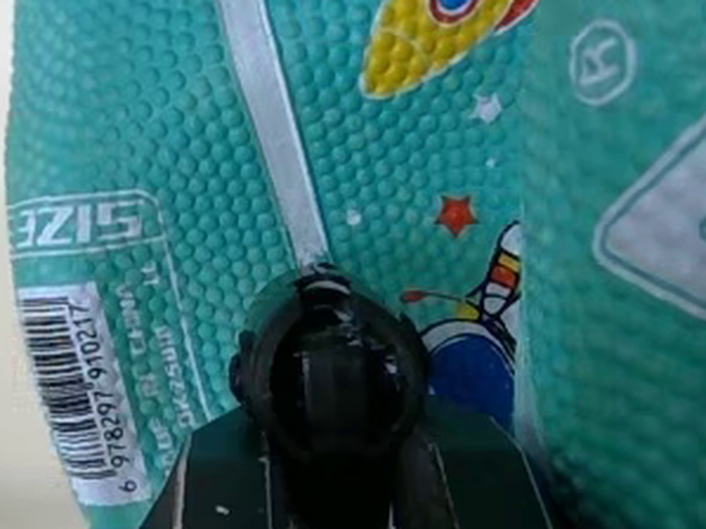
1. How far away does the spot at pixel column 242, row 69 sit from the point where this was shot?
11.0 centimetres.
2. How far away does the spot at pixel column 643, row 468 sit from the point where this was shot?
7.2 centimetres.
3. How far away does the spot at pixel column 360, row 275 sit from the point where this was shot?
11.1 centimetres.
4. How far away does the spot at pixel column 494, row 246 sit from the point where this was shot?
11.1 centimetres.
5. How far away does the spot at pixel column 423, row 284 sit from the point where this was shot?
11.1 centimetres.
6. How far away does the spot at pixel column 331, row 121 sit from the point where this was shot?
11.0 centimetres.
